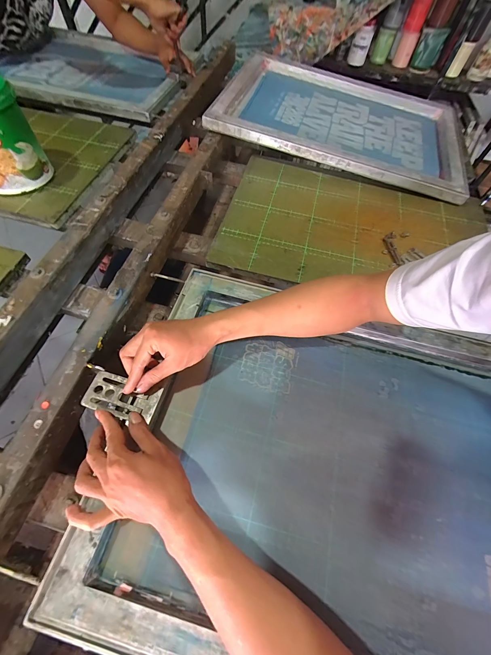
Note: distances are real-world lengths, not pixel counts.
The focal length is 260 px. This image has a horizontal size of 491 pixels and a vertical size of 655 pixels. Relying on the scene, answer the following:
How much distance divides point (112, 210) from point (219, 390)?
0.438 m

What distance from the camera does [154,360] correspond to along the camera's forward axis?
1.252 feet

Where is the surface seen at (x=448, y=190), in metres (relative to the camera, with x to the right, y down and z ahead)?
(0.481, -0.326, 0.619)

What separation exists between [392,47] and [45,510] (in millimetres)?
2218

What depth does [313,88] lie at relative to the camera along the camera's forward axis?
831 millimetres

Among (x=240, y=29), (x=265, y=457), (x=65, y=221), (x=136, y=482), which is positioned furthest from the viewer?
(x=240, y=29)

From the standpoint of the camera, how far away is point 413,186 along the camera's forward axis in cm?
63.8

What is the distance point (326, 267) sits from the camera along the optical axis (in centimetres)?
53.5

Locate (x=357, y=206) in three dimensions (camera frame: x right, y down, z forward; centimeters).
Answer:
(26.9, -29.2, 62.8)

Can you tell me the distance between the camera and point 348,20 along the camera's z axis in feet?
3.569

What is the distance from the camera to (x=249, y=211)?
607 millimetres

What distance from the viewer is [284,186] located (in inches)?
25.73

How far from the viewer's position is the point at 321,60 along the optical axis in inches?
52.43

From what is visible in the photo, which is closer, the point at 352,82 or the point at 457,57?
the point at 352,82

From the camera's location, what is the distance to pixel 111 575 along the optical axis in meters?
0.300

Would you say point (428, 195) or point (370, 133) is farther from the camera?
point (370, 133)

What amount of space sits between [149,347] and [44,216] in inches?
18.12

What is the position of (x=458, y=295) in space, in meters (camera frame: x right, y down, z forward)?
(0.217, -0.033, 0.267)

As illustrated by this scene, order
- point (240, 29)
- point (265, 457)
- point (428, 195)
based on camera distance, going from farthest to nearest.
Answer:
point (240, 29)
point (428, 195)
point (265, 457)

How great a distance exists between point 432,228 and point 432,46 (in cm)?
145.2

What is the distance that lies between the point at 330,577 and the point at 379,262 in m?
0.521

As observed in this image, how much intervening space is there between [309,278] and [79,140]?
27.94 inches

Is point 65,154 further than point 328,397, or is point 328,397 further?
point 65,154
